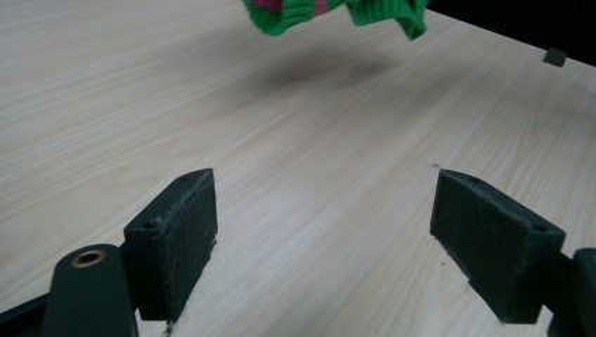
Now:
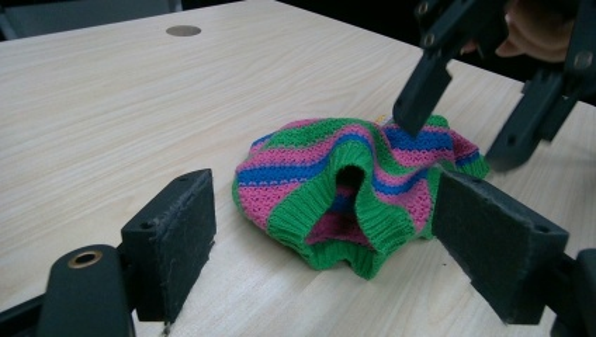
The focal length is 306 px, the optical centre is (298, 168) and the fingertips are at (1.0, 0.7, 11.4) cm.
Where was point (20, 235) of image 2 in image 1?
[4, 206]
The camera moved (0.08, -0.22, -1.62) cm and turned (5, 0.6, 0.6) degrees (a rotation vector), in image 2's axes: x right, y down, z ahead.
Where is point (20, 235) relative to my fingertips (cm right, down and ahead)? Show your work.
Match in image 1: (4, 206)
Lens distortion: small
Corrected for the turn = (4, 206) rotated by (-5, -0.6, -0.6) degrees = (-6, 237)
Shift in x = -6 - 20 = -26 px
Pixels from centre = -6 - 298 = -304 px
Depth = (focal length · move right - pixels from centre · move ahead) / shift = (306 · 0.08 - (-304) · (-1.62)) / (-26) = (24.48 - 492.48) / (-26) = -468 / (-26) = 18.0 cm
Right of the camera ≈ -16.5 cm
Down from the camera ≈ 4.0 cm
From the fingertips = (right, down, depth) - fingertips = (-16.5, 4.0, 18.0) - (1.0, 0.7, 11.4) = (-17.5, 3.3, 6.6) cm
Is that point where the fingertips would close? no
